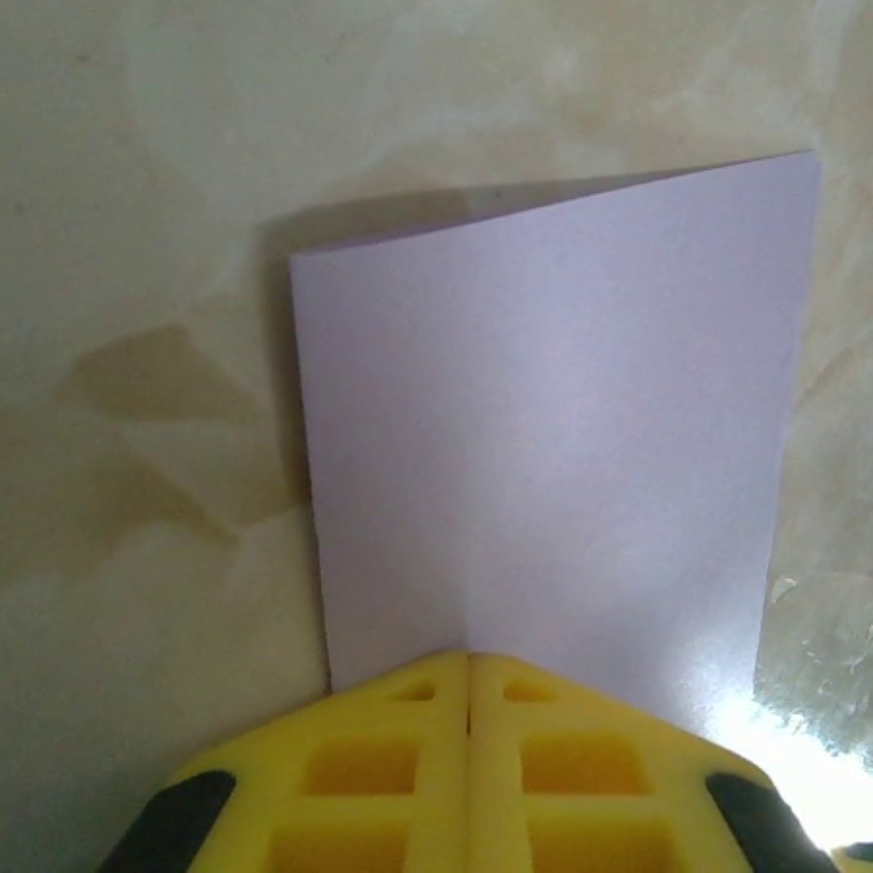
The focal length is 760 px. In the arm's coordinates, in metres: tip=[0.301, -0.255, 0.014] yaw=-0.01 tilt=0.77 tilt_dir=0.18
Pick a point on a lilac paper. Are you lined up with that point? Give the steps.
Lilac paper: at (548, 390)
Spot straight below the gripper: (460, 687)
Gap right in the image ~ 0.013 m
Gap up in the image ~ 0.036 m
Image right, in the arm's axes = (cos(yaw), sin(yaw)) = (cos(-0.01), sin(-0.01)) = (1.000, -0.010)
Image up, in the arm's axes = (-sin(yaw), cos(yaw)) = (0.010, 1.000)
Move = gap right * image right + gap up * image up = 0.013 * (1.000, -0.010) + 0.036 * (0.010, 1.000) = (0.013, 0.036) m
Goal = tip + move = (0.301, -0.255) + (0.013, 0.036) = (0.314, -0.219) m
Distance to move = sqrt(0.013**2 + 0.036**2) = 0.038 m
Lined up (within 0.02 m)? 0.038 >= 0.02, so no
